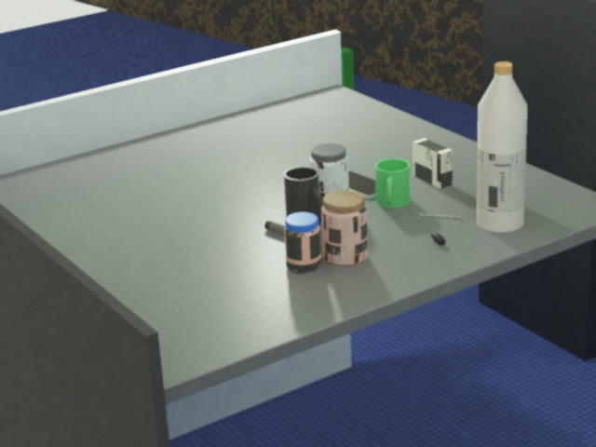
Query: Work out how far the mug at x=392, y=182 is from the camera's viewpoint. [meters] No need to be exact.
Result: 2.5 metres, roughly.
Query: For this image, determine the depth of the box at x=432, y=163. [meters] No need to be exact.
Result: Maybe 2.6 metres.
Query: What's the 3D distance the jar at x=303, y=243 to the mug at x=392, y=182 (meters)? No need to be exact.
Result: About 0.3 metres.
Query: What's the depth to the jar at x=303, y=243 (meters)? No need to be exact.
Result: Maybe 2.3 metres.
